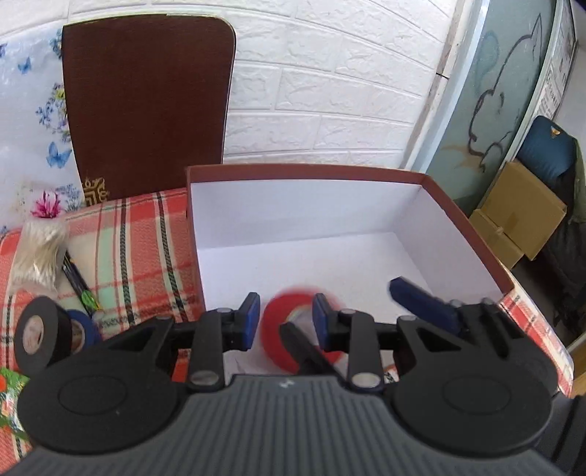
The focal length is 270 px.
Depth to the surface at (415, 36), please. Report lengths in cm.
around 38.6 cm
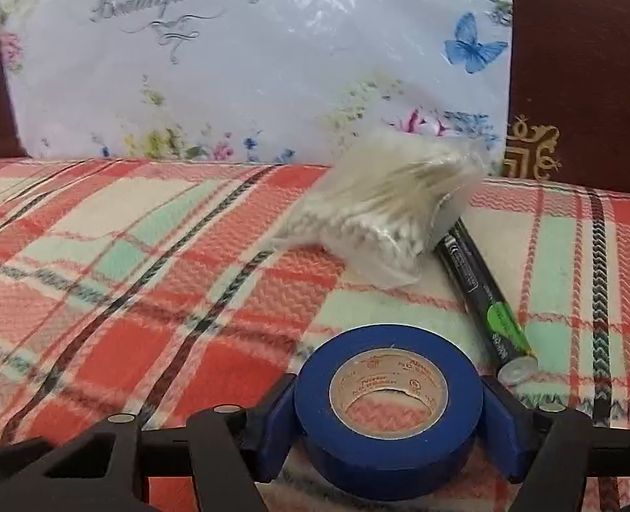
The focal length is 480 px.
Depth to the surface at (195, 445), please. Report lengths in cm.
around 8.4 cm
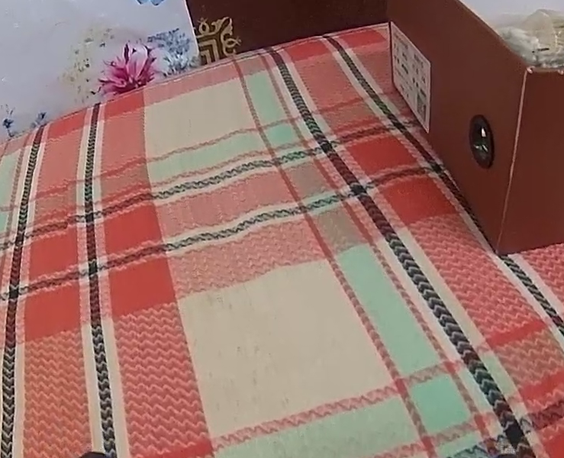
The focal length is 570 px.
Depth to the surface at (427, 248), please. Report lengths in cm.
around 27.2 cm
